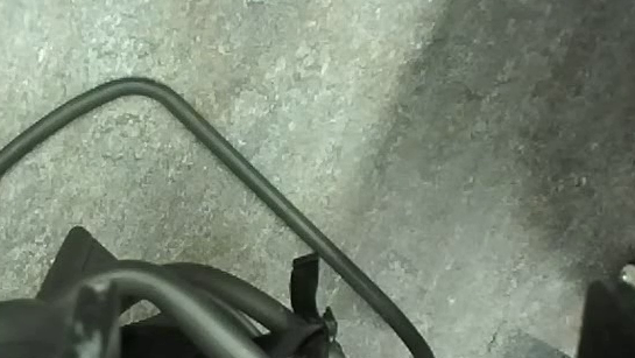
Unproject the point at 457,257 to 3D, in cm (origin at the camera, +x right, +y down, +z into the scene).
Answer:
(19.7, 11.4, 128.1)

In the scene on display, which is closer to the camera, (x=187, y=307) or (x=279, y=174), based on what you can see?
(x=187, y=307)

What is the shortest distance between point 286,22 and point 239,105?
0.131 meters

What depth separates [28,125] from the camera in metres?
1.192

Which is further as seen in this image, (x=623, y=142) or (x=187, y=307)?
(x=623, y=142)

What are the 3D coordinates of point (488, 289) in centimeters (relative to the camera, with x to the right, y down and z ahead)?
(24.4, 16.2, 129.5)

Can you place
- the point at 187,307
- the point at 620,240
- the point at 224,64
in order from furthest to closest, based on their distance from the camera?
1. the point at 620,240
2. the point at 224,64
3. the point at 187,307

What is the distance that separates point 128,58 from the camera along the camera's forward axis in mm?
1189

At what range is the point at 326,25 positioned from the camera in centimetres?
120.4

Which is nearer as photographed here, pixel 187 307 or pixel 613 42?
pixel 187 307

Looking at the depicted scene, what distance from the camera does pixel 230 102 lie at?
1.213 metres

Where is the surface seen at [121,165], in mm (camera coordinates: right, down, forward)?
(-286, -21, 1225)

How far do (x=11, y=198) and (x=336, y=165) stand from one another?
0.479 meters

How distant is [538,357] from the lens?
132.0 cm

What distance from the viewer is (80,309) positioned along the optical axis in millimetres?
138

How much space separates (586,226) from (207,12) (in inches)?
24.20

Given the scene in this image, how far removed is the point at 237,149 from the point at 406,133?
238mm

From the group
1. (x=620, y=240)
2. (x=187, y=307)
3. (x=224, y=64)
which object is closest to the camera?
(x=187, y=307)

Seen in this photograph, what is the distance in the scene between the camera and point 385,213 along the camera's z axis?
1.261 m

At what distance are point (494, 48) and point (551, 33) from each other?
7.6cm

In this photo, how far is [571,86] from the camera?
1.245 m

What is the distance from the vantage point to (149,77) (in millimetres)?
1196

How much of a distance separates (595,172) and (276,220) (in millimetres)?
447
